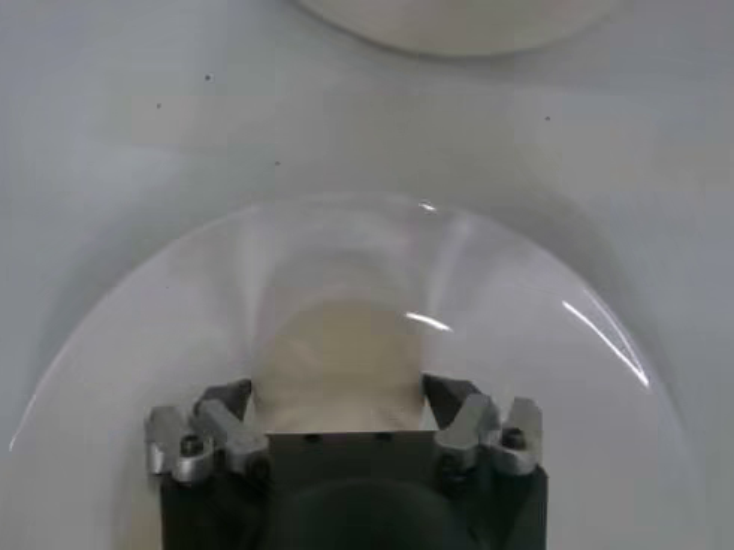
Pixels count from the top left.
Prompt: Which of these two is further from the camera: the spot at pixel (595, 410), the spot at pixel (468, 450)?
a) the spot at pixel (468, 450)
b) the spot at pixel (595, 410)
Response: b

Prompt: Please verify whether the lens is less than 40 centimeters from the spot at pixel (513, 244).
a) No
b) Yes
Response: b

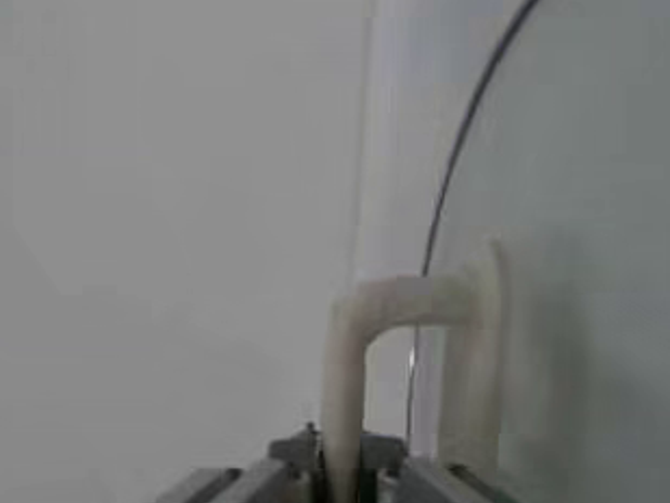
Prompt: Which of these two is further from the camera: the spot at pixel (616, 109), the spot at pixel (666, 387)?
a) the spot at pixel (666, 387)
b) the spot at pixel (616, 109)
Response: b

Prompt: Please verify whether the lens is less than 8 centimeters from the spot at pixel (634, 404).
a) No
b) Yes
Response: a

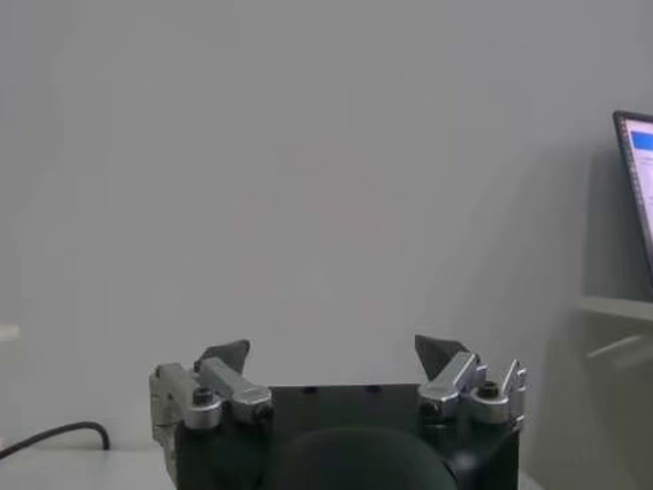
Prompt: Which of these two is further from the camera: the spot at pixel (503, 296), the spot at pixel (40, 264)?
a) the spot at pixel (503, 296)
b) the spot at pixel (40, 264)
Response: a

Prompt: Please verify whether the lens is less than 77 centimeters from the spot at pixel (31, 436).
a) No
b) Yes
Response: b

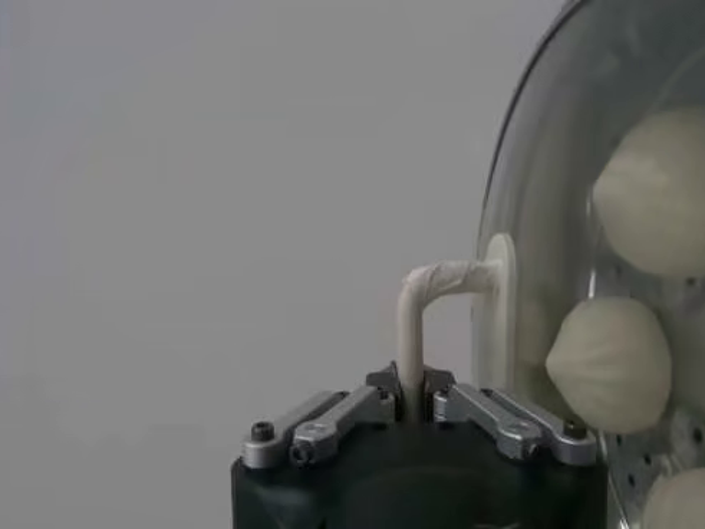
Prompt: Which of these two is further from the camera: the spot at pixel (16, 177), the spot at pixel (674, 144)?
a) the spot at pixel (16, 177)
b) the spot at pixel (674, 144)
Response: a

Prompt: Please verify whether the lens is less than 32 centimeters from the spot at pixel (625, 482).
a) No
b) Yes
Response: b

